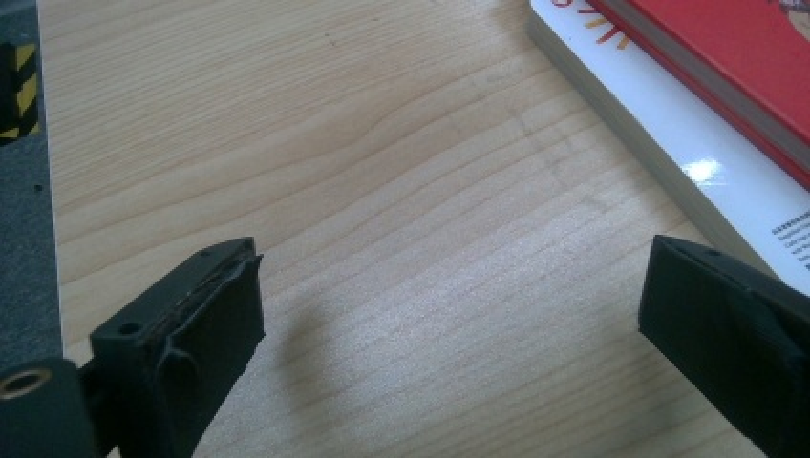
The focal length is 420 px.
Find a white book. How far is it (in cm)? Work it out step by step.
Position in the image: (740, 199)
Opposite edges: (650, 171), (707, 105)
Span in pixels = √((707 − 650)² + (171 − 105)²) = 87 px
Real span ≈ 2.3 cm
Distance from the camera = focal length × real span / span in pixels = 420 × 2.3 / 87 = 11.1 cm
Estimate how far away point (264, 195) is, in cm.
13.0
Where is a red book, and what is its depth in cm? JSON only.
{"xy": [730, 44], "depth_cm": 10.9}
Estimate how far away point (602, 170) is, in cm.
12.2
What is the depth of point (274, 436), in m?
0.102
